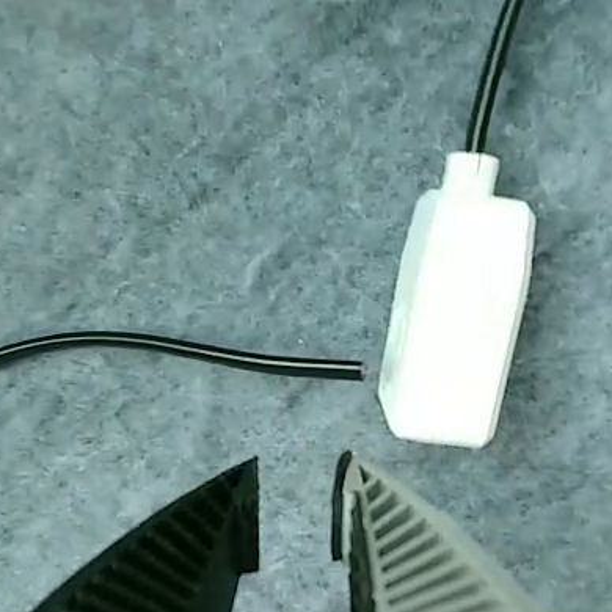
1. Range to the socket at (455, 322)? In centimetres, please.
13
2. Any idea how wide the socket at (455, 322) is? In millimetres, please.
25
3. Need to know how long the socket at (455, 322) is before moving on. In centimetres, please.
6
